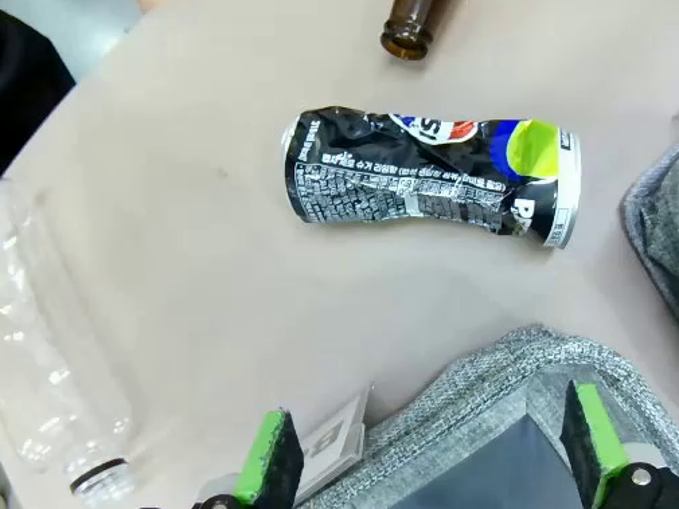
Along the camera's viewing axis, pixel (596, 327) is 21.8 cm out.
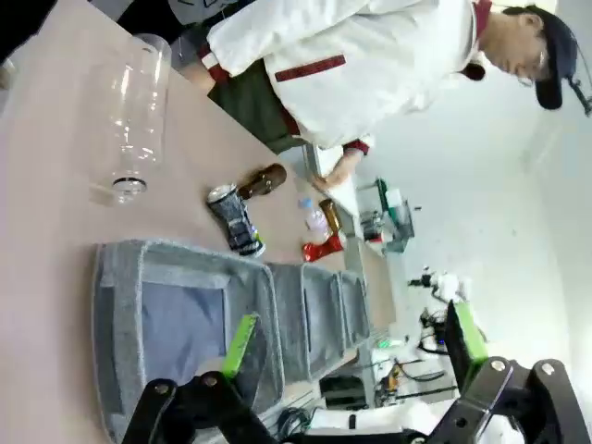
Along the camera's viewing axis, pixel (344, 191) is 163.8 cm out.
